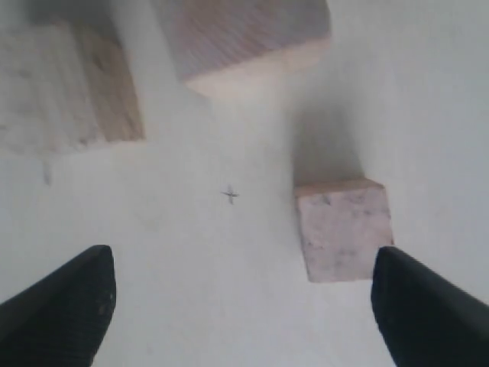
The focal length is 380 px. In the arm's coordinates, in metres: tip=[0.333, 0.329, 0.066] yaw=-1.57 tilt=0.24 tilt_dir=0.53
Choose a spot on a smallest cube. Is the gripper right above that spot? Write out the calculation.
Smallest cube: pixel (344, 215)
Spot straight below the gripper: (263, 203)
Gap right in the picture ≈ 0.036 m
Gap up in the picture ≈ 0.007 m (measured parallel to the ground, though from here the point appears below the landing spot)
Picture right, in the arm's axes = (cos(yaw), sin(yaw)) = (cos(-1.57), sin(-1.57)) = (0.001, -1.000)
Picture up, in the arm's axes = (-sin(yaw), cos(yaw)) = (1.000, 0.001)
Move = gap right * picture right + gap up * picture up = 0.036 * (0.001, -1.000) + 0.007 * (1.000, 0.001) = (0.007, -0.036) m
Target = tip + move = (0.333, 0.329) + (0.007, -0.036) = (0.340, 0.293) m
Length of the move = sqrt(0.007^2 + (-0.036)^2) = 0.037 m
Lined up (within 0.02 m)? 0.037 >= 0.02, so no
